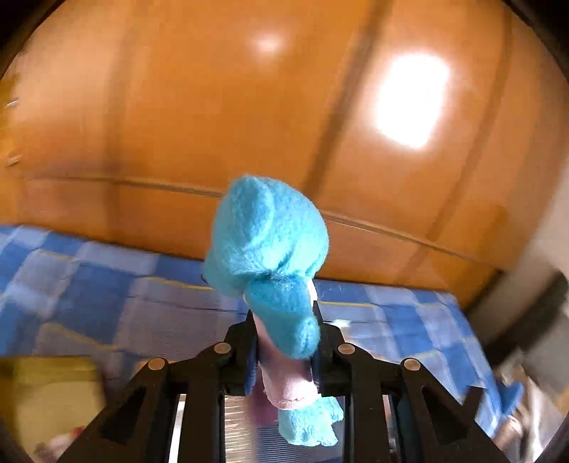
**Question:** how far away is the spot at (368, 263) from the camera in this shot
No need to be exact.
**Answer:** Around 53 centimeters.

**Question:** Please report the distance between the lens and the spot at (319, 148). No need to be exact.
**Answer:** Around 34 centimeters.

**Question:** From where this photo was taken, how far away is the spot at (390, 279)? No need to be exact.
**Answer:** Around 58 centimeters.

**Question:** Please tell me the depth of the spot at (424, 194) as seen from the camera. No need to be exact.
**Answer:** Around 41 centimeters.

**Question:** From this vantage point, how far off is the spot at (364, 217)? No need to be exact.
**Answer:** Around 44 centimeters.

